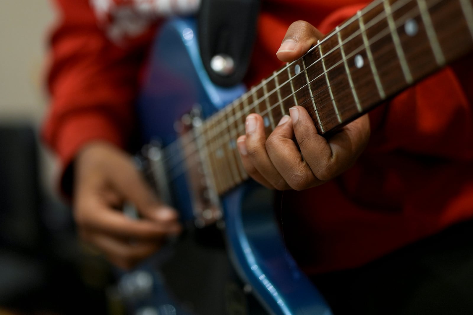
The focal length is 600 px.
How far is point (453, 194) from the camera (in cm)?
41.5
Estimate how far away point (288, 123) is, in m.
0.352
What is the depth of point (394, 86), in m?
0.309
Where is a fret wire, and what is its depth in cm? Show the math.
Position in the image: (371, 57)
Edges: (357, 11), (383, 99)
Apparent size = √((383 − 357)² + (99 − 11)²) = 92 px
Real size ≈ 4.8 cm
Depth = focal length × real size / apparent size = 600 × 4.8 / 92 = 31.3 cm
